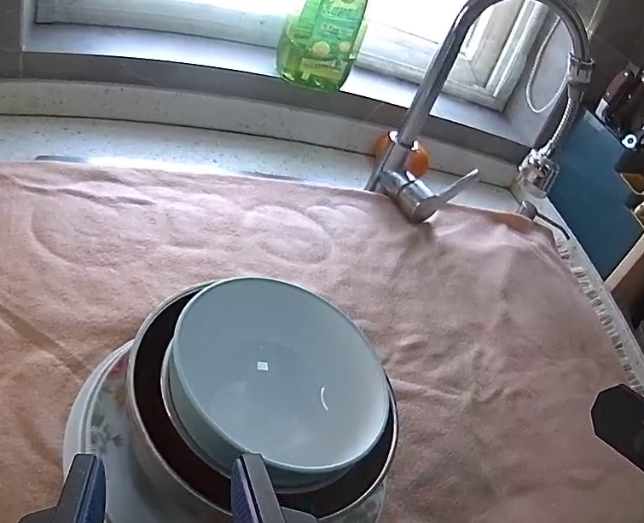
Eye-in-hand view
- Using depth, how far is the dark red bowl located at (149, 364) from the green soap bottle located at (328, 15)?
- 512 millimetres
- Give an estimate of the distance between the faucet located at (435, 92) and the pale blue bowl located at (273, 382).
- 418 millimetres
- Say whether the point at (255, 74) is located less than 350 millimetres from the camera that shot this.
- no
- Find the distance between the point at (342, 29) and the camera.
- 611 millimetres
